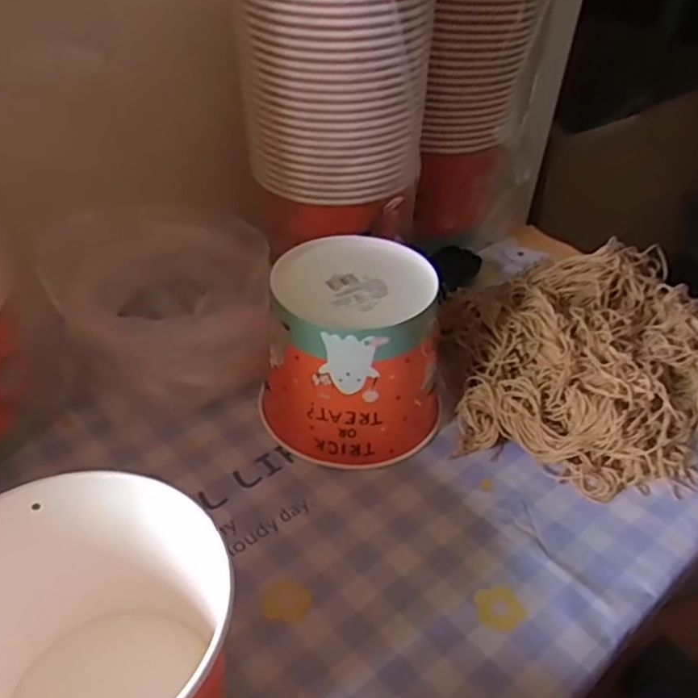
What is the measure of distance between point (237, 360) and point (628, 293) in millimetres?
404

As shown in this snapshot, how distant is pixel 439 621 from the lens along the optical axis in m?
0.43

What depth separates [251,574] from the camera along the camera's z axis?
0.45 metres

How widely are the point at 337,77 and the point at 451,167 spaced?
21.7 centimetres

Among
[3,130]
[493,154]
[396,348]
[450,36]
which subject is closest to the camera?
[396,348]

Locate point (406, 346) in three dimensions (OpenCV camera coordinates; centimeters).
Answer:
(4.4, -0.1, 49.0)

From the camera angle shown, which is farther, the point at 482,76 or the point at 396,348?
the point at 482,76

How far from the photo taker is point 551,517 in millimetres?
500

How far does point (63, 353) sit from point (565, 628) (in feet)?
1.56

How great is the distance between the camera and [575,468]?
522mm

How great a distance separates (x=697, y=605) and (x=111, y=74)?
1011mm

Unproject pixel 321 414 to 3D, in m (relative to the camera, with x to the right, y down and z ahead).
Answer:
(-0.022, 0.053, 0.510)

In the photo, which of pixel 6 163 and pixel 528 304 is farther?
pixel 6 163

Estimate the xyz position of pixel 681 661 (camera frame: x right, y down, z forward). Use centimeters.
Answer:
(36.2, 34.0, 66.6)

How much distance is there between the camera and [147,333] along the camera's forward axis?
21.51 inches

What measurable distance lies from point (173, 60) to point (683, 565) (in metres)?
0.82

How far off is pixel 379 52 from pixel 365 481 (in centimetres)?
34.4

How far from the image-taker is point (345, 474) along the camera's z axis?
1.753 ft

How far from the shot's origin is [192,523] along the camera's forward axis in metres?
0.33

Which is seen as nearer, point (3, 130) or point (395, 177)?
point (395, 177)

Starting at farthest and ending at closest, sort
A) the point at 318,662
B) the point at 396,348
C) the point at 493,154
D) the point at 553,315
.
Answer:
the point at 493,154
the point at 553,315
the point at 396,348
the point at 318,662

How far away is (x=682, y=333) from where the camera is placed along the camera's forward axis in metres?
0.62

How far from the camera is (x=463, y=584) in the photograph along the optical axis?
0.45 meters
